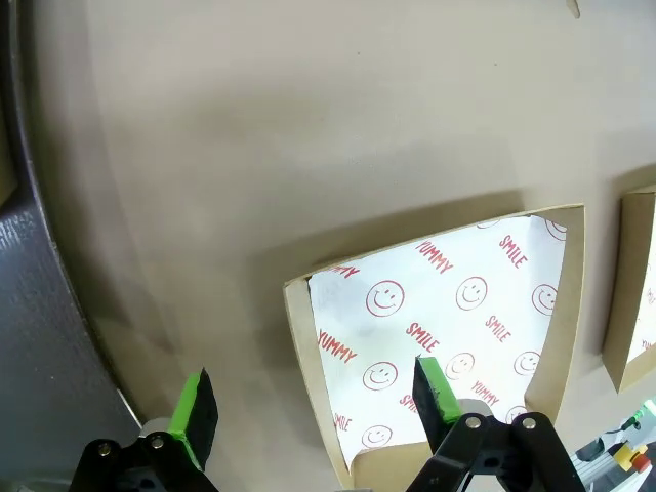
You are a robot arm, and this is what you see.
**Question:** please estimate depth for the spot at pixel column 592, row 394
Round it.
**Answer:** 23 centimetres

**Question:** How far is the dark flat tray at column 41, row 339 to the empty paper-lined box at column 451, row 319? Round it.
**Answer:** 21 centimetres

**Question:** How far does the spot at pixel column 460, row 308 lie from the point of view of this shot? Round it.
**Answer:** 18 centimetres

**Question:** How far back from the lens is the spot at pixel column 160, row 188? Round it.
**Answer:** 14 centimetres

